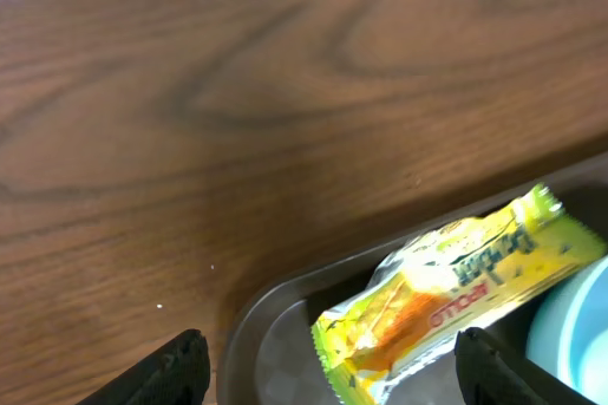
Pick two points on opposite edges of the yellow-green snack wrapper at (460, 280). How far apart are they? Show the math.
Real size ≈ 13.6 cm
Edge pixels: (327, 377), (561, 207)
Size in pixels = √((561 − 327)² + (377 − 207)²) = 289 px
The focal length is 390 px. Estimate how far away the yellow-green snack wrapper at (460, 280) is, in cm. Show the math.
Distance = focal length × real size / size in pixels = 390 × 13.6 / 289 = 18.4 cm
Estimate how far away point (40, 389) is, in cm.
17.8
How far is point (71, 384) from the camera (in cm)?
17.8
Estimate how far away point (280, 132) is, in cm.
20.8
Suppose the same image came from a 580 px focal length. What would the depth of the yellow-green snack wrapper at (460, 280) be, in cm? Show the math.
Distance = focal length × real size / size in pixels = 580 × 13.6 / 289 = 27.3 cm
